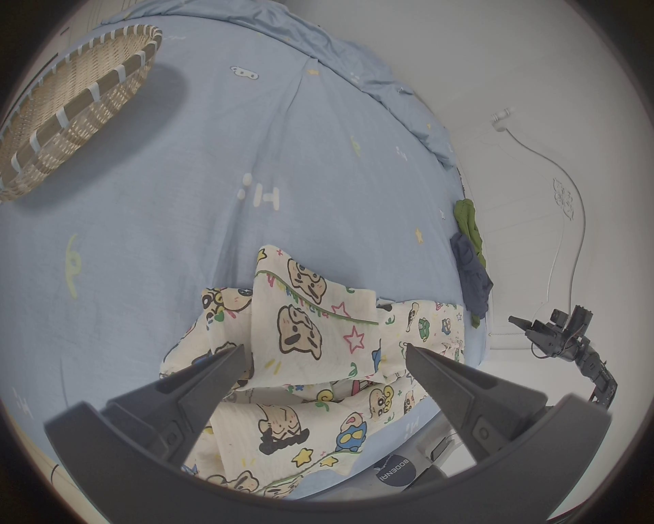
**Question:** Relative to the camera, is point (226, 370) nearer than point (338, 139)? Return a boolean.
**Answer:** True

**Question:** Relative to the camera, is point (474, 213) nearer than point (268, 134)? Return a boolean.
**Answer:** False

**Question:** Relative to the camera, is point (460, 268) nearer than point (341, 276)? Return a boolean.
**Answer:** False

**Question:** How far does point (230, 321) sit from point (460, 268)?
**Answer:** 611 mm

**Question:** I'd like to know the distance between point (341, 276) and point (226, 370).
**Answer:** 162 mm

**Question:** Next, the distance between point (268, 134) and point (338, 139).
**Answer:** 131 mm

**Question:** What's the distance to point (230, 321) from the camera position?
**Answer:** 102 mm

